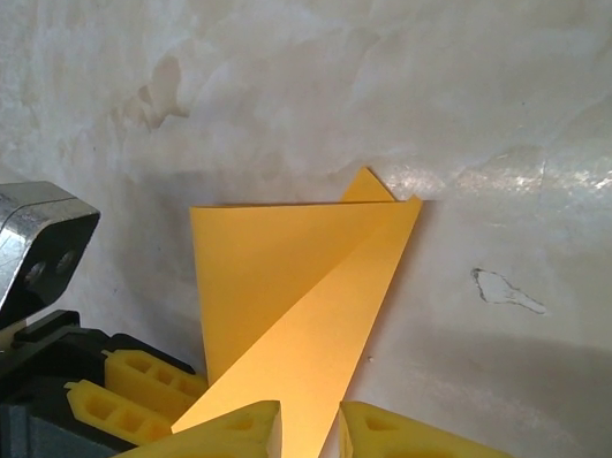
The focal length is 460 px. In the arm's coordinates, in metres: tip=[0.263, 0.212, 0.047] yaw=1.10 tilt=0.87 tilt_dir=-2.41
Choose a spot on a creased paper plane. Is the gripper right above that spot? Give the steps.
Creased paper plane: at (296, 276)
Going straight down, the gripper lands at: (416, 370)
Error right in the picture ~ -0.041 m
Error up in the picture ~ 0.018 m
Picture right, in the arm's axes = (cos(yaw), sin(yaw)) = (cos(1.10), sin(1.10)) = (0.454, 0.891)
Picture up, in the arm's axes = (-sin(yaw), cos(yaw)) = (-0.891, 0.454)
Move = error right * picture right + error up * picture up = -0.041 * (0.454, 0.891) + 0.018 * (-0.891, 0.454) = (-0.035, -0.028) m
Goal = tip + move = (0.263, 0.212) + (-0.035, -0.028) = (0.228, 0.184) m
Distance to move = sqrt((-0.035)**2 + (-0.028)**2) = 0.045 m
Lined up (within 0.02 m)? 0.045 >= 0.02, so no
